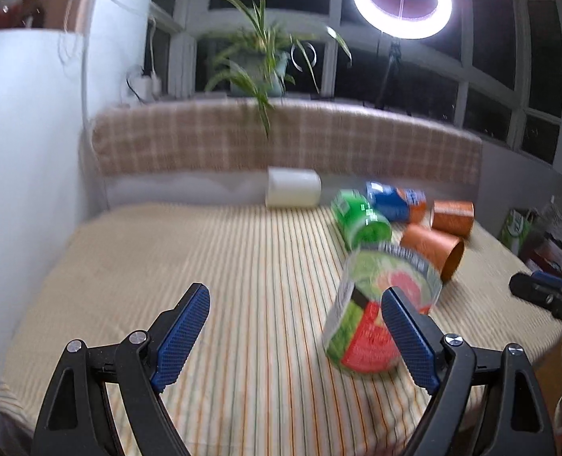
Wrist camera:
From the lens, point 110,276 is about 26.7 cm away.
The vector from point 332,413 to point 461,42 has a length of 185.4 cm.
Between point 461,42 and point 124,181, the object deeper in the scene is point 461,42.
Of point 246,287 and point 332,413, the camera is closer to point 332,413.
Point 134,166 lies at roughly 42.9 cm from the camera.
